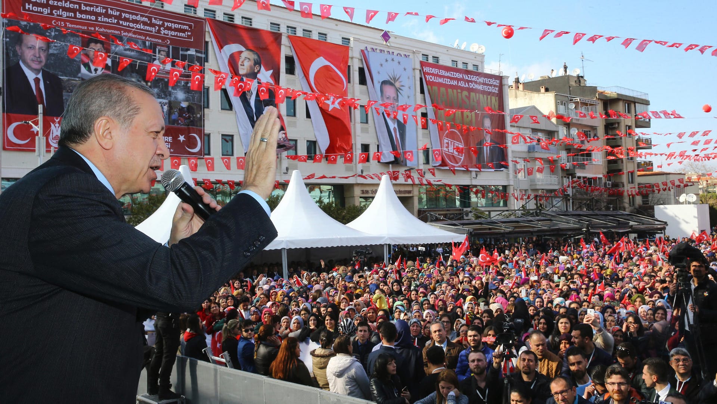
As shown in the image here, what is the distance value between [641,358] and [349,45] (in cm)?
3378

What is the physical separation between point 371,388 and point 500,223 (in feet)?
76.4

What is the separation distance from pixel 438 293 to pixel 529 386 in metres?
6.45

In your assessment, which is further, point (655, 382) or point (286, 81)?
point (286, 81)

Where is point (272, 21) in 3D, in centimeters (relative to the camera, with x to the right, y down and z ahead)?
(-551, -1152, 3841)

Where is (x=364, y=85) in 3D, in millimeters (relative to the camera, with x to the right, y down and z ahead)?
(404, -7622, 39375)

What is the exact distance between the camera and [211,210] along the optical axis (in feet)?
5.95

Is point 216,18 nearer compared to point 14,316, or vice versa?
point 14,316

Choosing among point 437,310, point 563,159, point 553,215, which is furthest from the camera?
point 563,159

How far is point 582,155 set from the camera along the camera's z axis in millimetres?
57188

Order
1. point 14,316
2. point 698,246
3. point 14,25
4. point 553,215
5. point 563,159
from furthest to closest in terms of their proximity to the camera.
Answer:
point 563,159 → point 553,215 → point 14,25 → point 698,246 → point 14,316

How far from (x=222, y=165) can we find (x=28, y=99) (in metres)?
10.5

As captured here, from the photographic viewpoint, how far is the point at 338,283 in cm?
1498

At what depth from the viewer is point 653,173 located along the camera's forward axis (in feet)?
211

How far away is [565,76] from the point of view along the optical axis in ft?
199

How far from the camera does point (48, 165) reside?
4.81ft

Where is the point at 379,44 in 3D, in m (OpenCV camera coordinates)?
(1.34, -10.00, 38.16)

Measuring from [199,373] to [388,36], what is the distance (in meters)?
26.1

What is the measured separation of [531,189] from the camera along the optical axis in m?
50.1

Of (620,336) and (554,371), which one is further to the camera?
(620,336)

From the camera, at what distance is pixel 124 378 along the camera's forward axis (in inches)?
58.9

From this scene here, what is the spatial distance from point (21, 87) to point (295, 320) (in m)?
23.0

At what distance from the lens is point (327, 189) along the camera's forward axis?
3891cm
